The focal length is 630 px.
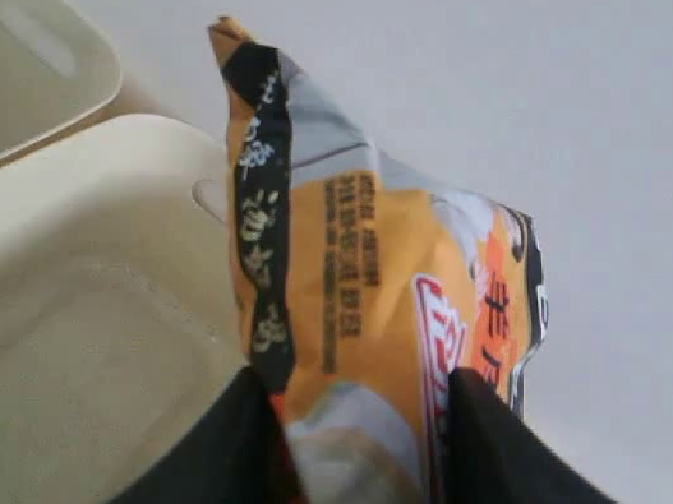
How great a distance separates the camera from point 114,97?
39.2 centimetres

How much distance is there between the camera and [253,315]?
96mm

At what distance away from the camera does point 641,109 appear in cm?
30.1

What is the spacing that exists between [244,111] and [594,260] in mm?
296

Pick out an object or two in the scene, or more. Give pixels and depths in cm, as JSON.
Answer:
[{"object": "orange-white bag", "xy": [365, 259], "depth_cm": 9.8}]

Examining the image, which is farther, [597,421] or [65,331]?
[65,331]

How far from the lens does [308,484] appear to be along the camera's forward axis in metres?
0.087

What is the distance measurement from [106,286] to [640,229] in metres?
0.364

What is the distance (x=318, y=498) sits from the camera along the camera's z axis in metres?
0.086

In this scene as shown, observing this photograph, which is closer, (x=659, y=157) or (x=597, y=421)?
(x=659, y=157)

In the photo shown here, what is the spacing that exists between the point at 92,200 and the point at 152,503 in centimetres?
37.6

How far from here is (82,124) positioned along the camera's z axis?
14.53 inches

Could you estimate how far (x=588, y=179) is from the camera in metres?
0.332

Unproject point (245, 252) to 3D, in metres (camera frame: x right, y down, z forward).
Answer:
(-0.014, 0.000, 0.099)

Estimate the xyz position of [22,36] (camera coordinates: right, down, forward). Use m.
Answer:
(-0.217, -0.149, 0.447)

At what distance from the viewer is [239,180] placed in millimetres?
103

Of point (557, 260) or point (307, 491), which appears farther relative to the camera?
point (557, 260)

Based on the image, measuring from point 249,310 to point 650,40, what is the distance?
266mm
